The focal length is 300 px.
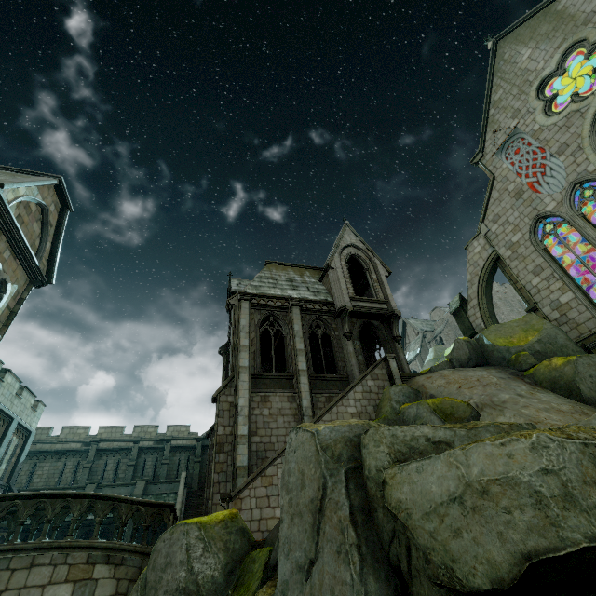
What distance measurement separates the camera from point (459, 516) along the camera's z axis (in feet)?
11.1

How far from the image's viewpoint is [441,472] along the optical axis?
12.2 ft

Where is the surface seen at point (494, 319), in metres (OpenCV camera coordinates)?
(12.68, 1.42, 19.28)

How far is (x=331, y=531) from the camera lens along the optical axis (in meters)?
4.95

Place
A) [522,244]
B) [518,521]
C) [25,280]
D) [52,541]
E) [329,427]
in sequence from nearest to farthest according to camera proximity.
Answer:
[518,521] < [329,427] < [52,541] < [25,280] < [522,244]

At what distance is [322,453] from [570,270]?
2338 centimetres

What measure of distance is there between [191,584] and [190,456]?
25.7m

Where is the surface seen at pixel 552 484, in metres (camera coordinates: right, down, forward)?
(2.49, 1.83, 2.92)

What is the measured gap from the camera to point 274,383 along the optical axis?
16.6m

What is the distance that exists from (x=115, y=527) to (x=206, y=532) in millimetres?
6832

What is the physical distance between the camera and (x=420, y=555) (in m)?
3.69

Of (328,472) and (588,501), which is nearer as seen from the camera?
(588,501)

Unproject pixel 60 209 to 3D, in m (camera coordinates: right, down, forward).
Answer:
(-14.63, -5.43, 18.39)

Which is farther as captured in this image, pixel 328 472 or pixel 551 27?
pixel 551 27

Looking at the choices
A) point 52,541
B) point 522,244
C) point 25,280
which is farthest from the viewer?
point 522,244

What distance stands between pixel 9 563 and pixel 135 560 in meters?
3.10

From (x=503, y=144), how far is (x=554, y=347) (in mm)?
13896

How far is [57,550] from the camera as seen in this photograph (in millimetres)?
8281

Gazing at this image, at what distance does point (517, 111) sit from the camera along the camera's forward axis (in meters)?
18.9

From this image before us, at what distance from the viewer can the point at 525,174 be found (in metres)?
18.0

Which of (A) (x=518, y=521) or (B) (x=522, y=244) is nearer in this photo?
(A) (x=518, y=521)

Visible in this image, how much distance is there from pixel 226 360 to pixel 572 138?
25.3 m

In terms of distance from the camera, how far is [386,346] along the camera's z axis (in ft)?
67.6
